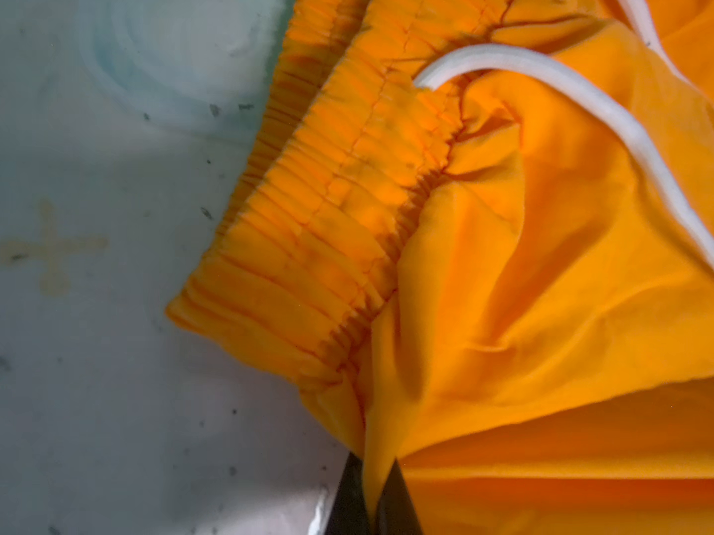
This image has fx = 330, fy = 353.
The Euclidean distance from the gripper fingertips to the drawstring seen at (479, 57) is 11.7 centimetres.
